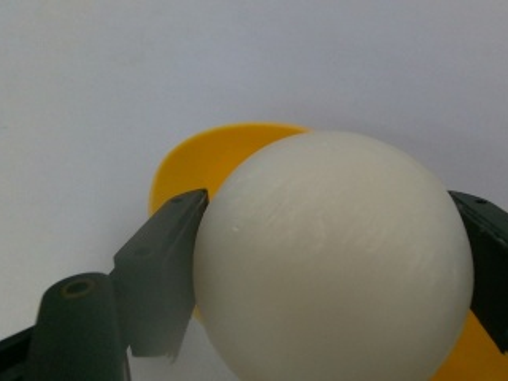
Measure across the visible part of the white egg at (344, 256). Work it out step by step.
Real span: about 6.3 cm
Opposite edges: (196, 256), (470, 256)
Span in the image = 470 - 196 = 274 px
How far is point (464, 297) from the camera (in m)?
0.08
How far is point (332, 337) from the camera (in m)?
0.07
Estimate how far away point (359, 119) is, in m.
0.18
